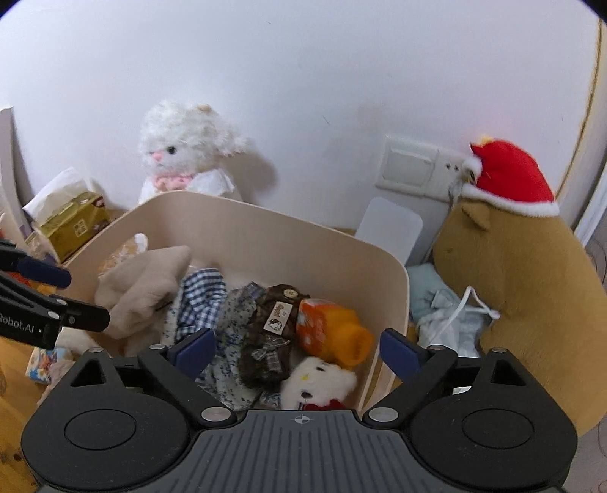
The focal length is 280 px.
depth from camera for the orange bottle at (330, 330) 25.7 cm.
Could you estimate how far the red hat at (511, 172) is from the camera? 28.6 cm.
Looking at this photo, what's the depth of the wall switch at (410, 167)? 40.2 cm.
